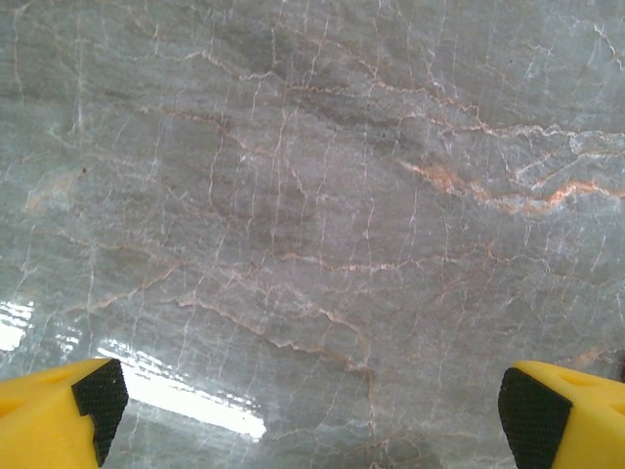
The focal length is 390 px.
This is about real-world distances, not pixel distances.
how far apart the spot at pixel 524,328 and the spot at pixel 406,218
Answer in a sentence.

The distance from the spot at pixel 524,328 to the spot at pixel 406,218 is 108 millimeters.

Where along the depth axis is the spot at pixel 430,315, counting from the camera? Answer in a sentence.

The spot at pixel 430,315 has a depth from the camera of 201 millimeters.

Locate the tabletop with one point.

294,195

